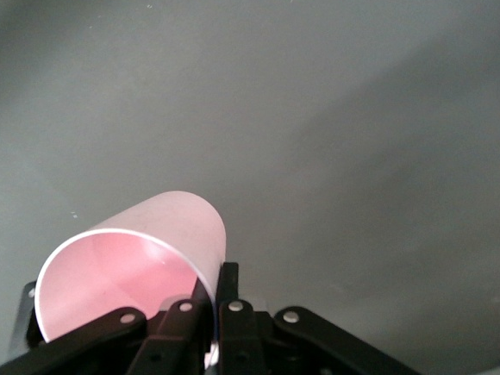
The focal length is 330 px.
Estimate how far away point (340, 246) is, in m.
0.610
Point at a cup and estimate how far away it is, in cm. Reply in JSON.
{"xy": [142, 253], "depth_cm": 19.6}
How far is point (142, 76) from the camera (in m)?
0.529
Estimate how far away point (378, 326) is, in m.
0.667
